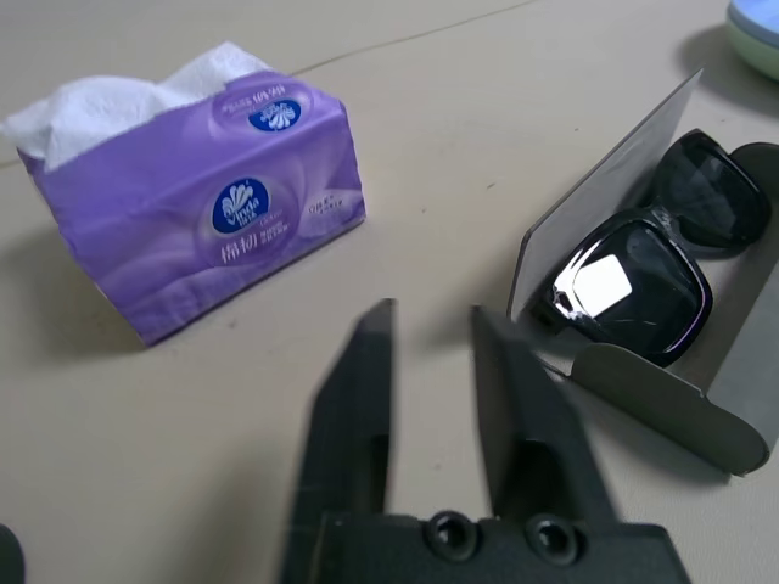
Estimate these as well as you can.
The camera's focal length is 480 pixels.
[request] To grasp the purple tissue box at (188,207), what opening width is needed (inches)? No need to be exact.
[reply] About 3 inches, judging by the image.
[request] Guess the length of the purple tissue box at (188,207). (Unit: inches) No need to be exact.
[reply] 5 inches, roughly.
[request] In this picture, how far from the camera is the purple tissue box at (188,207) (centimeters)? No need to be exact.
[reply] It's 18 centimeters away.
